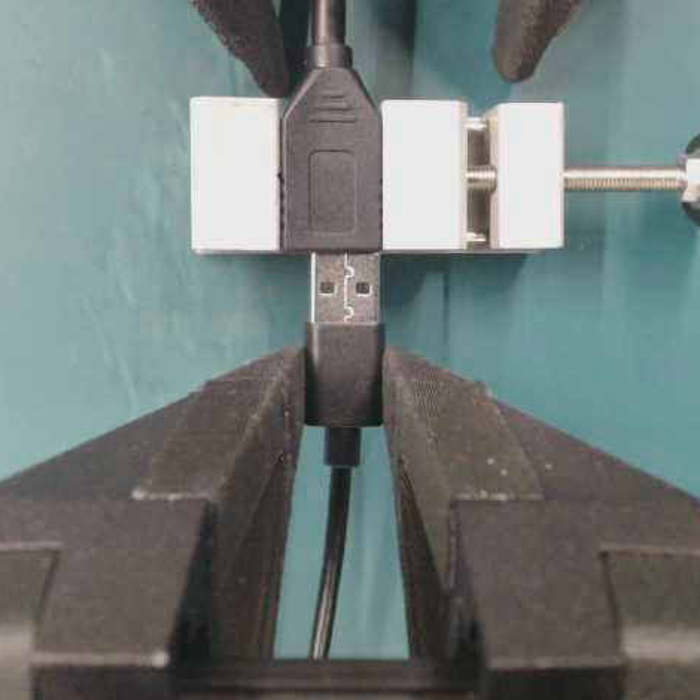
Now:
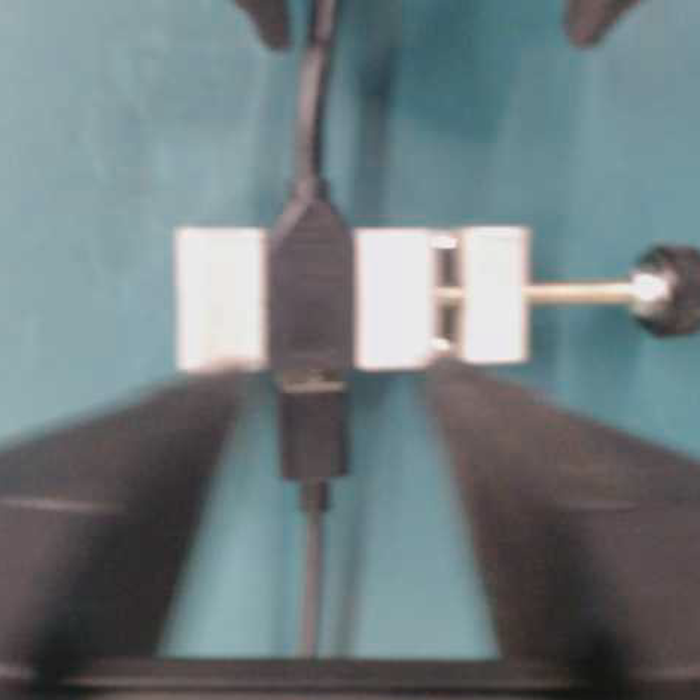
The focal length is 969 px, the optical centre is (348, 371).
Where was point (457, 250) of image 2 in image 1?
moved
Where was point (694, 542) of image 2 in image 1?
on the gripper
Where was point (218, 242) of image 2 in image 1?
moved
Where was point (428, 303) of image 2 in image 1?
moved
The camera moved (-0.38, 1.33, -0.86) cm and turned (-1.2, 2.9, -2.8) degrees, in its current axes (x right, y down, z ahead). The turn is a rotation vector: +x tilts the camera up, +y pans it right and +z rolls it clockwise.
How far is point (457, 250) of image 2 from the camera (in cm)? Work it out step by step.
In image 1: it moved, so can't triangulate
Depth ≈ 16.9 cm
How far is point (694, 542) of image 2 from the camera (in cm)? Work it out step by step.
In image 1: it moves with the camera, so can't triangulate
Depth ≈ 7.8 cm
